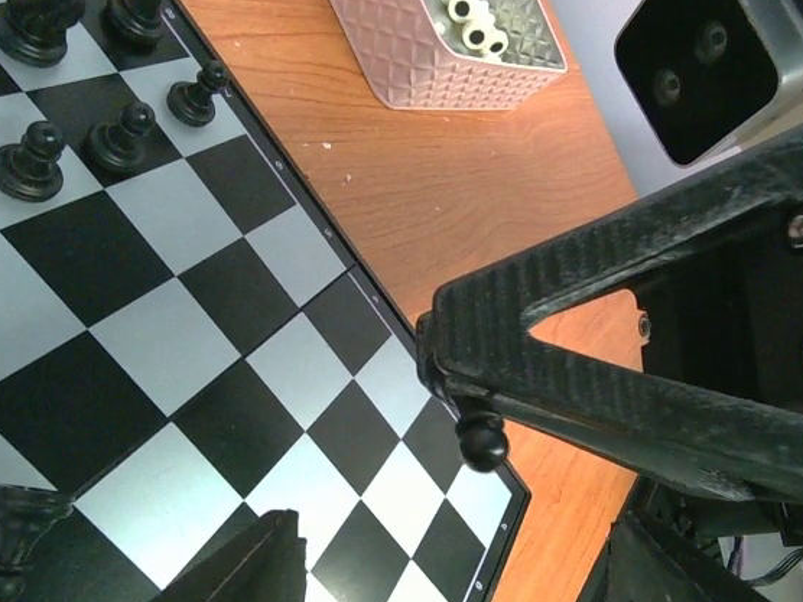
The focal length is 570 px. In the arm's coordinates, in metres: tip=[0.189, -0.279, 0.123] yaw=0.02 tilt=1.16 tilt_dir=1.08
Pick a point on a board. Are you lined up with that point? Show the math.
Board: at (205, 365)
Going straight down, the gripper lands at: (196, 583)
Gap right in the image ≈ -0.011 m
Gap up in the image ≈ 0.060 m
Image right, in the arm's axes = (cos(yaw), sin(yaw)) = (cos(0.02), sin(0.02)) = (1.000, 0.020)
Image up, in the arm's axes = (-sin(yaw), cos(yaw)) = (-0.020, 1.000)
Move = gap right × image right + gap up × image up = -0.011 × (1.000, 0.020) + 0.060 × (-0.020, 1.000) = (-0.012, 0.060) m
Goal = tip + move = (0.189, -0.279) + (-0.012, 0.060) = (0.177, -0.219) m
Length of the move = √((-0.012)² + 0.060²) = 0.061 m
Lined up (within 0.02 m)? 0.061 ≥ 0.02, so no
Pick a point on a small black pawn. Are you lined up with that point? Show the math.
Small black pawn: at (26, 171)
Going straight down, the gripper lands at: (196, 583)
Gap right in the image ≈ -0.070 m
Gap up in the image ≈ 0.091 m
Image right, in the arm's axes = (cos(yaw), sin(yaw)) = (cos(0.02), sin(0.02)) = (1.000, 0.020)
Image up, in the arm's axes = (-sin(yaw), cos(yaw)) = (-0.020, 1.000)
Move = gap right × image right + gap up × image up = -0.070 × (1.000, 0.020) + 0.091 × (-0.020, 1.000) = (-0.072, 0.090) m
Goal = tip + move = (0.189, -0.279) + (-0.072, 0.090) = (0.117, -0.189) m
Length of the move = √((-0.072)² + 0.090²) = 0.115 m
Lined up (within 0.02 m)? 0.115 ≥ 0.02, so no
